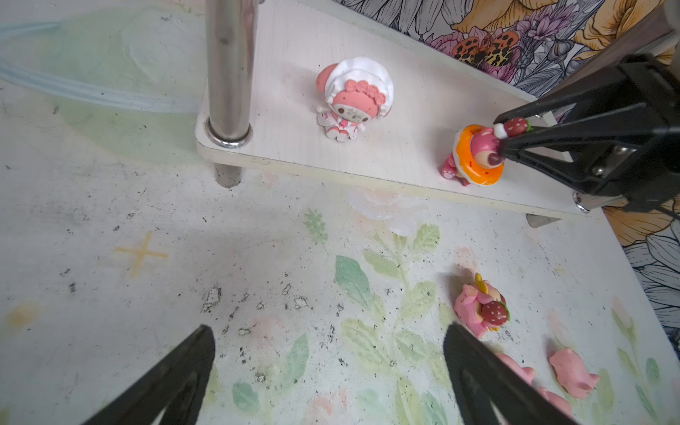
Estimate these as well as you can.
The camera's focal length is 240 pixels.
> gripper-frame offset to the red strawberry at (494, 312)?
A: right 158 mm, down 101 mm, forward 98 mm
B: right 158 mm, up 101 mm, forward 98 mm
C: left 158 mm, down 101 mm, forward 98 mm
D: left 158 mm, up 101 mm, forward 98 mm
A: right 158 mm, down 101 mm, forward 98 mm
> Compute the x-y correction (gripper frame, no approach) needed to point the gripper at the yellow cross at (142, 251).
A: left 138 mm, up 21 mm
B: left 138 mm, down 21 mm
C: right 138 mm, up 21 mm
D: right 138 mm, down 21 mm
B: left 138 mm, down 21 mm
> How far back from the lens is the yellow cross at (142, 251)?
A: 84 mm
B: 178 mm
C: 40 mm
B: 178 mm
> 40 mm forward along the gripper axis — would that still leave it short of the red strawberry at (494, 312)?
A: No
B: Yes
B: Yes
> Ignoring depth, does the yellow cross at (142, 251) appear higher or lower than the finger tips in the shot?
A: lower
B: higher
B: higher
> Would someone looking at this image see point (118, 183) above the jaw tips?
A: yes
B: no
A: yes
